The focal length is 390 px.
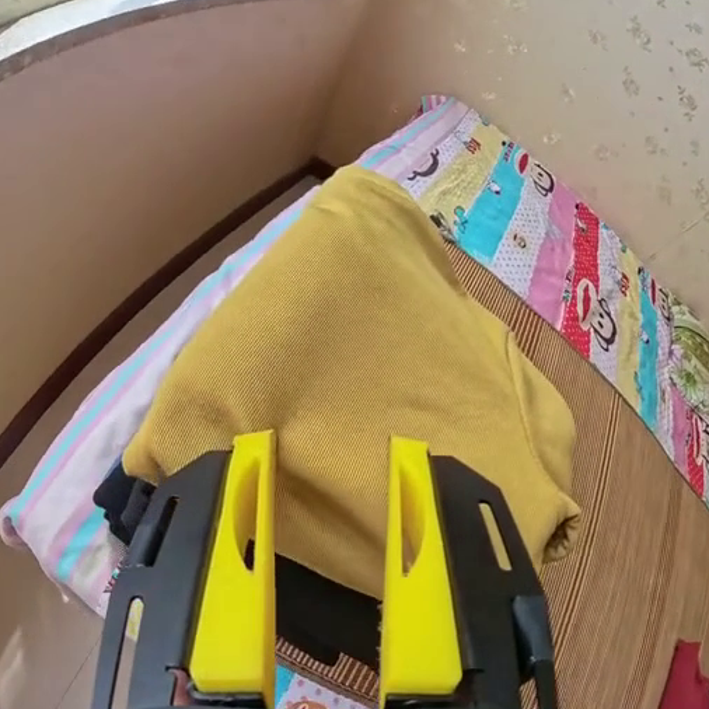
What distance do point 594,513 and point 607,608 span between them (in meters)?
0.26

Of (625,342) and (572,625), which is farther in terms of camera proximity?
(625,342)

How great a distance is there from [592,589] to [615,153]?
185.5 centimetres

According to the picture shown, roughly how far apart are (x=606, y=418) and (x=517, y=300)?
17.94 inches

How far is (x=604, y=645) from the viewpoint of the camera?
2.317ft

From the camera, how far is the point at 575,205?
1.73 m

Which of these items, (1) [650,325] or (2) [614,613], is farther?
(1) [650,325]

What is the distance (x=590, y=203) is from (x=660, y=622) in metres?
1.86

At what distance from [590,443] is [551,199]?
115.7cm

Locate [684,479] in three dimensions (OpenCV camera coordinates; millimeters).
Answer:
(1331, 411, 1197)

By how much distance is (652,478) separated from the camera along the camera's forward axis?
107.2cm

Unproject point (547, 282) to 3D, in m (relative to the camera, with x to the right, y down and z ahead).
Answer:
(0.651, -0.269, 1.273)

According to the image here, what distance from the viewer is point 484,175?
1.45 metres

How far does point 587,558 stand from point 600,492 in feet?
0.66

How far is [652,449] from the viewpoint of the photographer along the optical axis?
1142 mm

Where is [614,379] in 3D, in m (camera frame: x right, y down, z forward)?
(0.896, 0.041, 1.203)

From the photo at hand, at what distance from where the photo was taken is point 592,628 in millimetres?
714

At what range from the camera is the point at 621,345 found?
1336mm

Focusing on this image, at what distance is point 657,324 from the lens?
159.9 centimetres

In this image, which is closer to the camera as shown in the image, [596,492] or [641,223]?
[596,492]

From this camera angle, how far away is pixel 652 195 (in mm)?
1569
